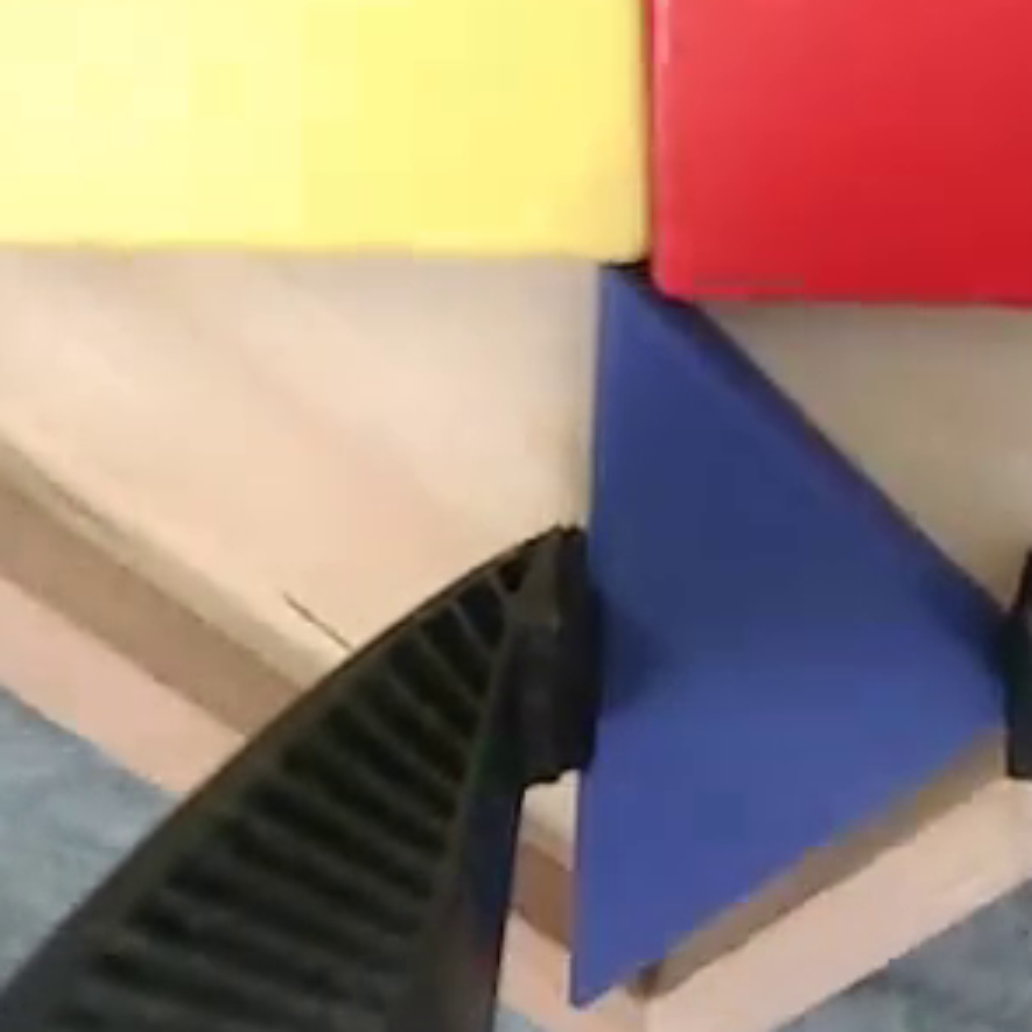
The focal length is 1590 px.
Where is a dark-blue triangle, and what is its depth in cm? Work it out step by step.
Pixel: (799, 659)
Edge pixels: (603, 638), (994, 654)
Size in pixels = √((994 - 603)² + (654 - 638)²) = 391 px
Actual size ≈ 3.0 cm
Distance from the camera = focal length × actual size / size in pixels = 1590 × 3.0 / 391 = 12.2 cm
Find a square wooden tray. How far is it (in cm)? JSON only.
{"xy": [145, 481], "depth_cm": 12.8}
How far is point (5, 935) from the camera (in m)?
0.161
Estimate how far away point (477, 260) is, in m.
0.117
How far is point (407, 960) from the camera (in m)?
0.085
